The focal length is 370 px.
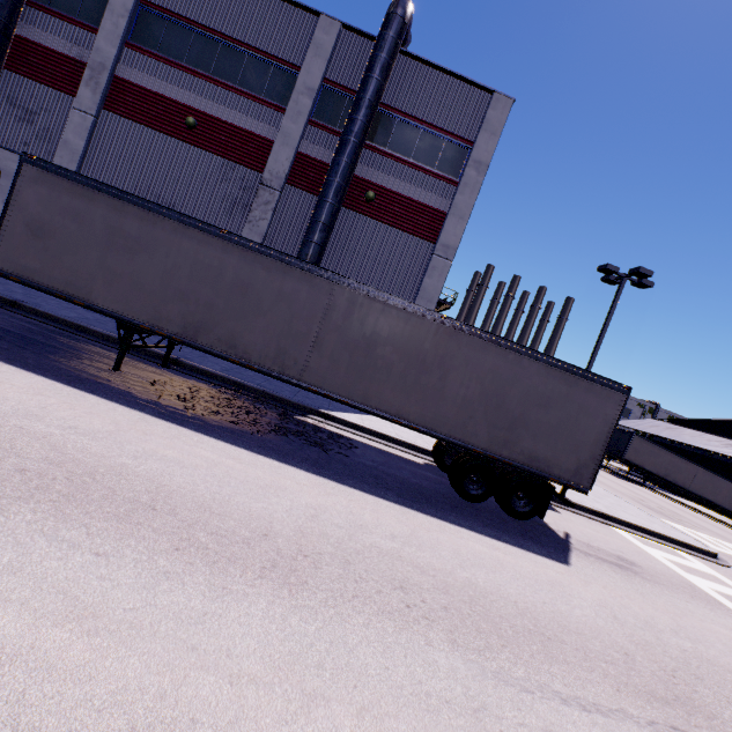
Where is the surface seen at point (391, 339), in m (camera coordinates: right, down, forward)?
(0.61, -0.63, 8.83)

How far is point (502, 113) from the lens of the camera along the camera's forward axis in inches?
638

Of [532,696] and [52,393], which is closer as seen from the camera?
[532,696]

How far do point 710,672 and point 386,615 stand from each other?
16.8 feet

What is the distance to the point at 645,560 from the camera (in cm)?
979

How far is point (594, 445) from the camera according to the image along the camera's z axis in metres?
9.07

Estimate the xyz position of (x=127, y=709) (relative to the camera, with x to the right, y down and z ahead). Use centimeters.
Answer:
(-142, 205, 221)

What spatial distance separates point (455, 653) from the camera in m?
3.69

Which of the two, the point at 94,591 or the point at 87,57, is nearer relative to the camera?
the point at 94,591

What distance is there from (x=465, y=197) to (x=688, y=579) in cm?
1510

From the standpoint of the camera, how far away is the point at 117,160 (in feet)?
50.9

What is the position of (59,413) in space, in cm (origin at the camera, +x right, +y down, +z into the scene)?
(-467, 73, 563)

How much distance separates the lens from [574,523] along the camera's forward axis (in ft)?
35.7

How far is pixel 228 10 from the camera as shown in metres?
15.5

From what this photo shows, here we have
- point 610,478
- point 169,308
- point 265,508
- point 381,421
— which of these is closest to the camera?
point 265,508

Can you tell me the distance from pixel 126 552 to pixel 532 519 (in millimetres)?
9265

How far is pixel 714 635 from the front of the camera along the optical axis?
21.5ft

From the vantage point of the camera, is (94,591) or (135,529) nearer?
(94,591)

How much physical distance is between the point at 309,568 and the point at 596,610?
15.8 feet

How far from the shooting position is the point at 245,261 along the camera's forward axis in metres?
8.66

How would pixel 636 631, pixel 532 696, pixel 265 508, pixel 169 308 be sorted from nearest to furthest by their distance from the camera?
pixel 532 696
pixel 265 508
pixel 636 631
pixel 169 308

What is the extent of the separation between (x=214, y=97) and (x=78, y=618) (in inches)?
747

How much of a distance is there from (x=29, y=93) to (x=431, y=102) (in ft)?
54.8
